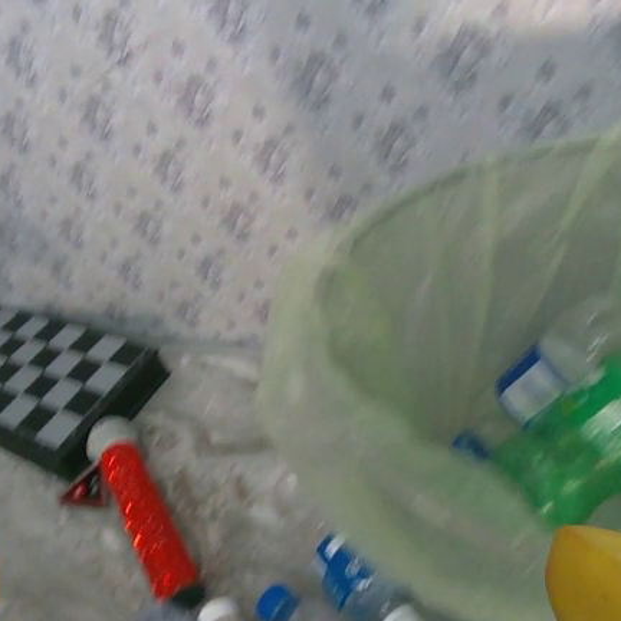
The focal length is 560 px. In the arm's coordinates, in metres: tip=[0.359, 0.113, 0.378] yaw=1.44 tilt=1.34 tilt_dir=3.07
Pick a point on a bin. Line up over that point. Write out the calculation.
Bin: at (380, 433)
Going straight down, the gripper lands: below the image
Error right in the image: about 0.021 m
Error up in the image: about 0.074 m
Image right, in the arm's axes = (cos(yaw), sin(yaw)) = (cos(1.44), sin(1.44)) = (0.130, 0.991)
Image up, in the arm's axes = (-sin(yaw), cos(yaw)) = (-0.991, 0.130)
Move = error right * image right + error up * image up = 0.021 * (0.130, 0.991) + 0.074 * (-0.991, 0.130) = (-0.071, 0.030) m
New position = tip + move = (0.359, 0.113) + (-0.071, 0.030) = (0.288, 0.143) m
Distance to move = sqrt((-0.071)^2 + 0.030^2) = 0.077 m
Lined up already (within 0.02 m)? 0.077 >= 0.02, so no
